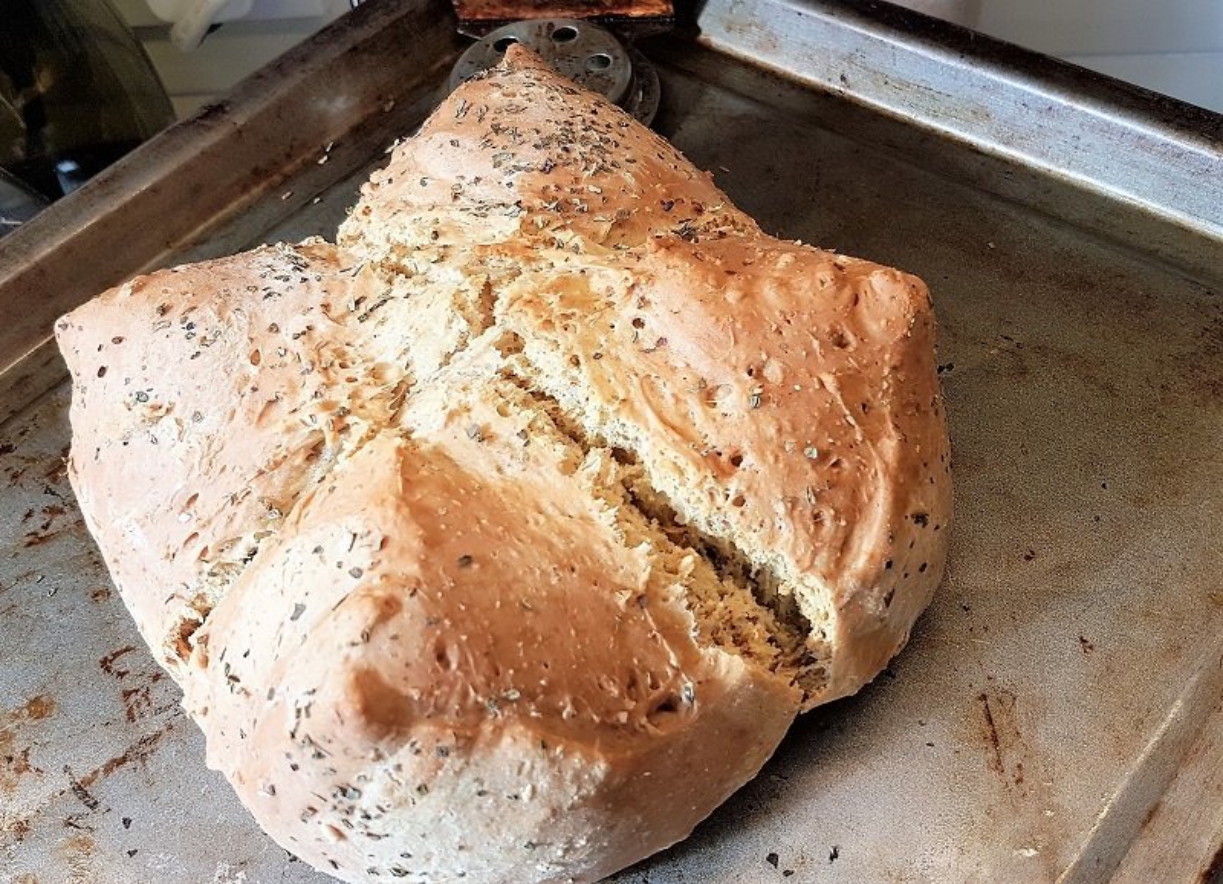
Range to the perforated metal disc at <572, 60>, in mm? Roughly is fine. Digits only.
599
